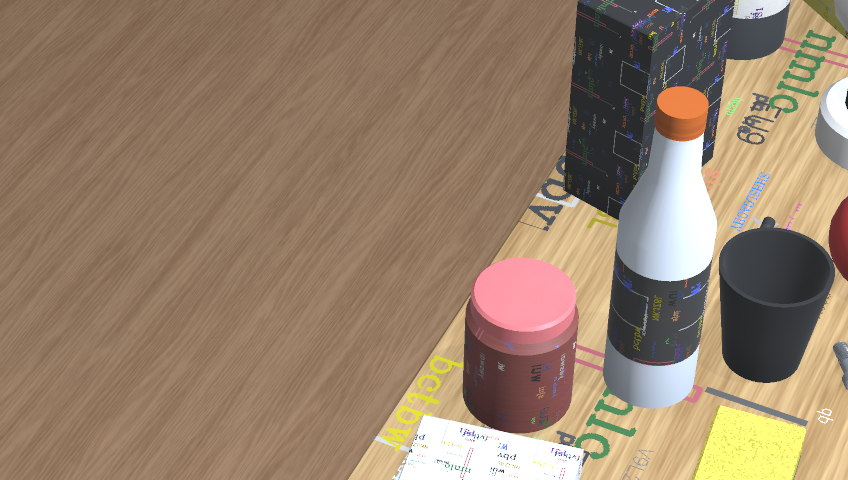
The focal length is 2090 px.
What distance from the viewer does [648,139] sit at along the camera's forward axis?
4.694 feet

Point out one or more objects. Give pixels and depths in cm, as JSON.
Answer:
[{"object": "bottle", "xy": [662, 262], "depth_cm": 126.5}]

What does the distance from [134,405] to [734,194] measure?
1.10 metres

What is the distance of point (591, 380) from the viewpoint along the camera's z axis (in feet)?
4.50

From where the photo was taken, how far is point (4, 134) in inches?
109.30

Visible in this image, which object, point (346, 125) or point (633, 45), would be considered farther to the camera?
point (346, 125)

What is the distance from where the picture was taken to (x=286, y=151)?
2759 millimetres

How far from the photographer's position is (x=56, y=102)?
2.83 meters

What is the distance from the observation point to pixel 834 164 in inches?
60.36

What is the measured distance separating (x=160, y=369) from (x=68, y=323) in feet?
0.46

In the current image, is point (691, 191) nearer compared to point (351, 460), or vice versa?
point (691, 191)

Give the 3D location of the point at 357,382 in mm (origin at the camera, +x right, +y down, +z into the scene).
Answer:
(-78, 167, 2456)

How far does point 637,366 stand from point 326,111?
1535 millimetres

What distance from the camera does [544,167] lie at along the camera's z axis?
2742mm

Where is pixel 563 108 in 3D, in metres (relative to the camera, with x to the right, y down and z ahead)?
(0.189, -0.178, 2.832)

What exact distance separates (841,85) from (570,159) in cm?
22.1

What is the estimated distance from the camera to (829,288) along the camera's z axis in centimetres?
132.1
